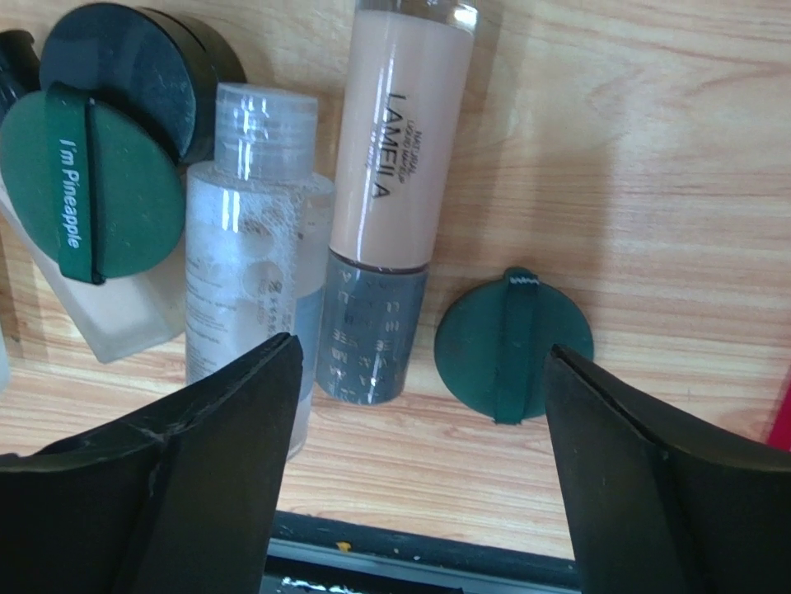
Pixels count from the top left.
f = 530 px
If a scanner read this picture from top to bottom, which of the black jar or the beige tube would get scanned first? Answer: The black jar
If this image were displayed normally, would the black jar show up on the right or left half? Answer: Left
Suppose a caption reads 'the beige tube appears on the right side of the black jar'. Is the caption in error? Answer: No
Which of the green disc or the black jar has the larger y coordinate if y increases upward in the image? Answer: The black jar
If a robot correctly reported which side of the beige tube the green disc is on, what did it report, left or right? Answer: Left
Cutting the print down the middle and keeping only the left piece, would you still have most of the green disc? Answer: Yes
